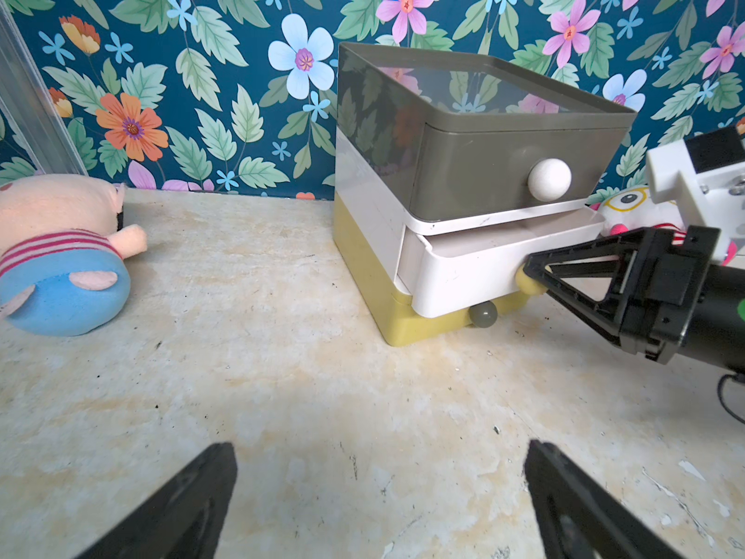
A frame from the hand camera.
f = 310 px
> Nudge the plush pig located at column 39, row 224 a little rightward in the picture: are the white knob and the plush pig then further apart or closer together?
Closer together
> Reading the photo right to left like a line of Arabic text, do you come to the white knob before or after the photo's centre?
Before
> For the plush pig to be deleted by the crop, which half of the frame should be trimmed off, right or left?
Left
